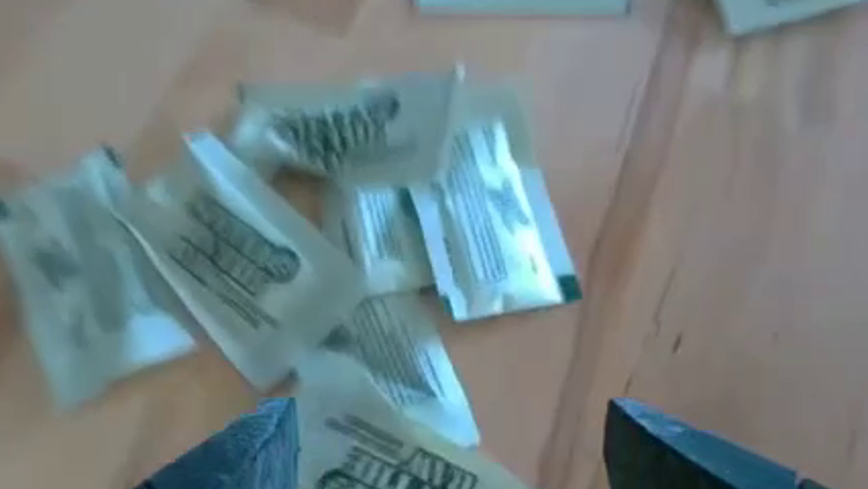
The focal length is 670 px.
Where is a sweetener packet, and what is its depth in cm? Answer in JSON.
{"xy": [267, 284], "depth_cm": 15.7}
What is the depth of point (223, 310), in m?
0.16
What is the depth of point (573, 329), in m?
0.16
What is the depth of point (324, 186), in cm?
16.6
